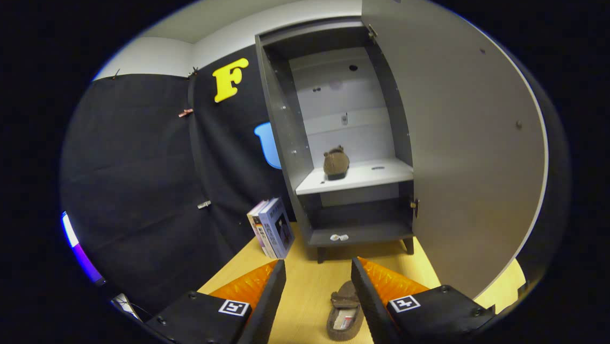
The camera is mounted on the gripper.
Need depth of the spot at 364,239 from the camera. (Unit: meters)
0.482
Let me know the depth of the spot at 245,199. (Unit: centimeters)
104.8
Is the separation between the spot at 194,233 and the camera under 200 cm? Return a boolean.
True
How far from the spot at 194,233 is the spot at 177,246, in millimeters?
168
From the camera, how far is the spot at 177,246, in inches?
30.7
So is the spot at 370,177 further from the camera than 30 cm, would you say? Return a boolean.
True
